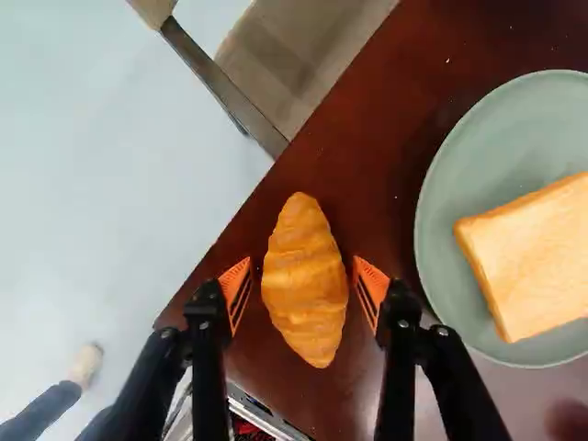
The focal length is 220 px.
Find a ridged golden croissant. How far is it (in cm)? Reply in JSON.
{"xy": [305, 293], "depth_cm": 15.4}
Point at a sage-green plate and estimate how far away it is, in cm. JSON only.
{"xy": [521, 140], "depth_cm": 18.3}
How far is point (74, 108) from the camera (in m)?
0.852
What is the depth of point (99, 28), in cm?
81.7
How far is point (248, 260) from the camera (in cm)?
18.7
